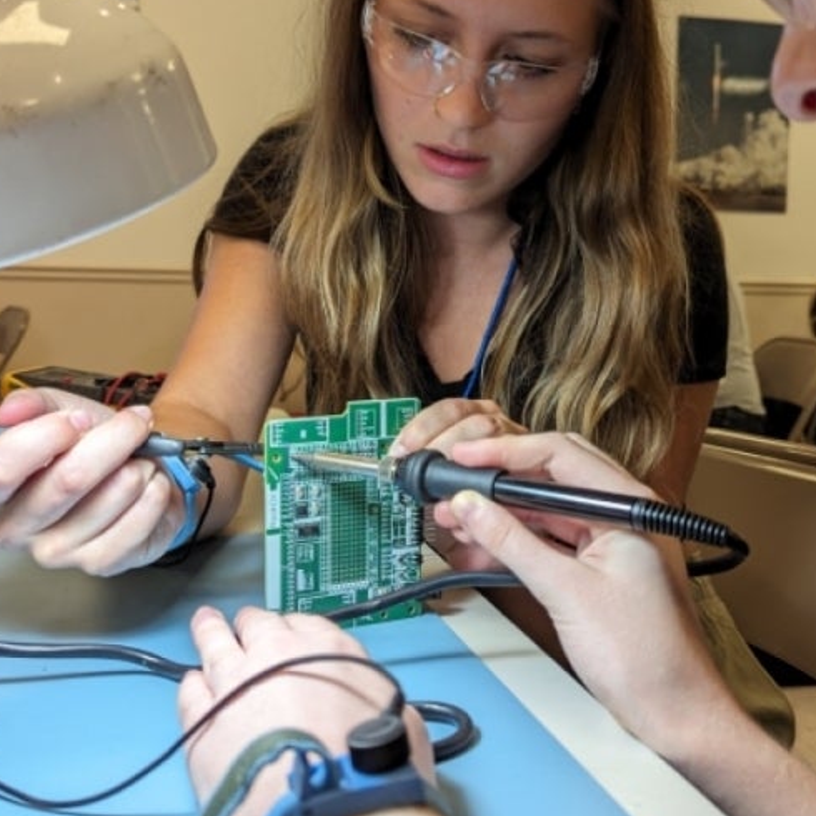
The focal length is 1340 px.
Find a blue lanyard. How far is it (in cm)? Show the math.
Position in the image: (488, 330)
Opposite edges: (465, 398), (515, 257)
Size in pixels = √((515 - 465)² + (398 - 257)²) = 150 px
Physical size ≈ 10.2 cm
Depth = focal length · physical size / size in pixels = 1340 · 10.2 / 150 = 91.1 cm
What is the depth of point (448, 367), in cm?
94.5
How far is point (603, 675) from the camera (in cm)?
53.8
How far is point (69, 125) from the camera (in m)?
0.409
